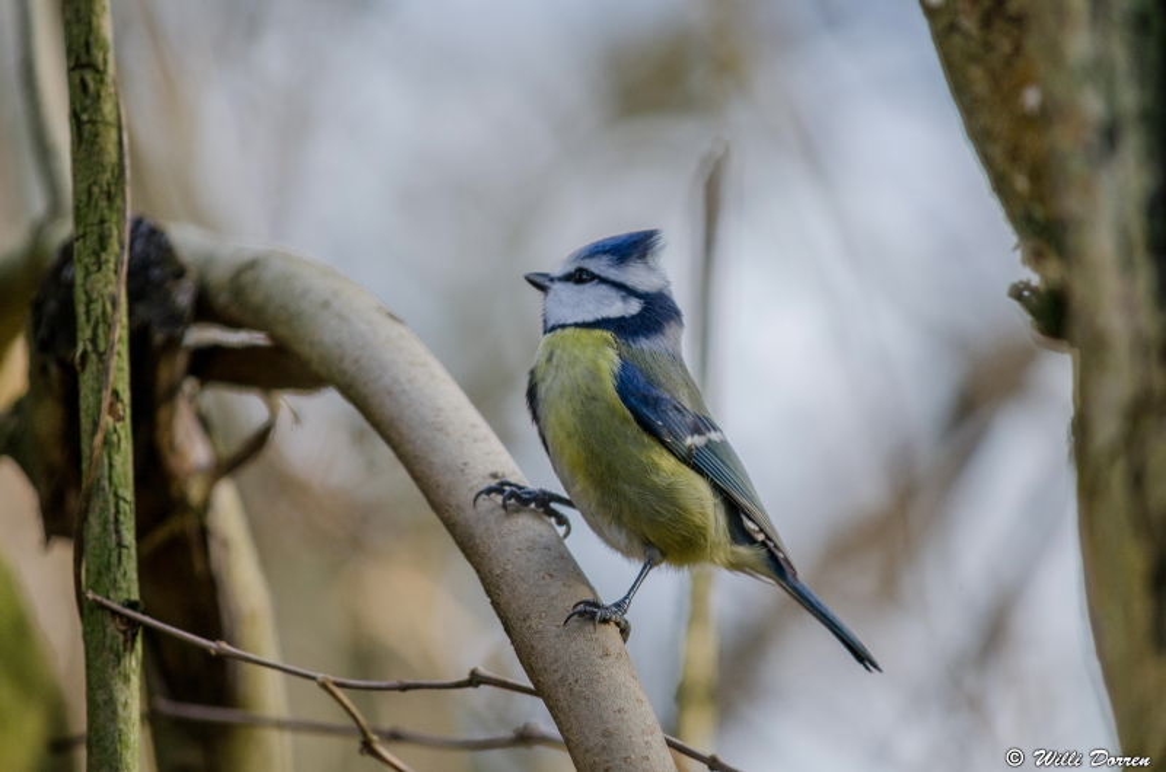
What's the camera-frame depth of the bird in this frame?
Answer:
Somewhere near 28cm.
